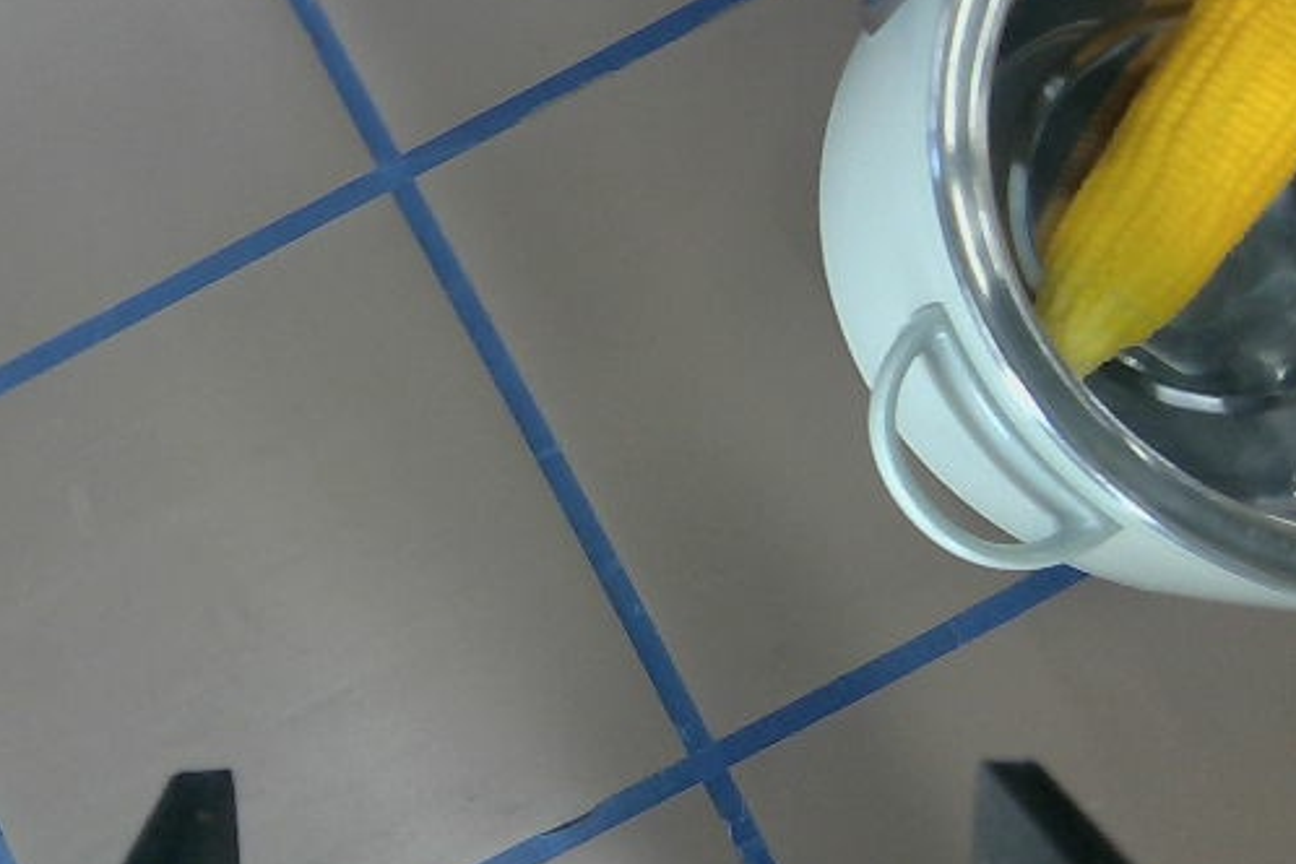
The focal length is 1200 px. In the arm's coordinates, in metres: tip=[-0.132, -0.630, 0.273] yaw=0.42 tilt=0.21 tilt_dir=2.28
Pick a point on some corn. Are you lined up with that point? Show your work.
Corn: at (1219, 128)
Going straight down, the gripper lands at: (583, 592)
Error right in the image ≈ 0.182 m
Error up in the image ≈ 0.138 m
Image right, in the arm's axes = (cos(yaw), sin(yaw)) = (cos(0.42), sin(0.42)) = (0.913, 0.408)
Image up, in the arm's axes = (-sin(yaw), cos(yaw)) = (-0.408, 0.913)
Move = error right × image right + error up × image up = 0.182 × (0.913, 0.408) + 0.138 × (-0.408, 0.913) = (0.110, 0.200) m
Goal = tip + move = (-0.132, -0.630) + (0.110, 0.200) = (-0.022, -0.430) m
Distance to move = √(0.110² + 0.200²) = 0.228 m
Lined up (within 0.02 m)? 0.228 ≥ 0.02, so no
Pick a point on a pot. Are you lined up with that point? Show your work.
Pot: at (1167, 472)
Going straight down, the gripper lands at: (583, 592)
Error right in the image ≈ 0.141 m
Error up in the image ≈ 0.041 m
Image right, in the arm's axes = (cos(yaw), sin(yaw)) = (cos(0.42), sin(0.42)) = (0.913, 0.408)
Image up, in the arm's axes = (-sin(yaw), cos(yaw)) = (-0.408, 0.913)
Move = error right × image right + error up × image up = 0.141 × (0.913, 0.408) + 0.041 × (-0.408, 0.913) = (0.112, 0.095) m
Goal = tip + move = (-0.132, -0.630) + (0.112, 0.095) = (-0.020, -0.535) m
Distance to move = √(0.112² + 0.095²) = 0.147 m
Lined up (within 0.02 m)? 0.147 ≥ 0.02, so no
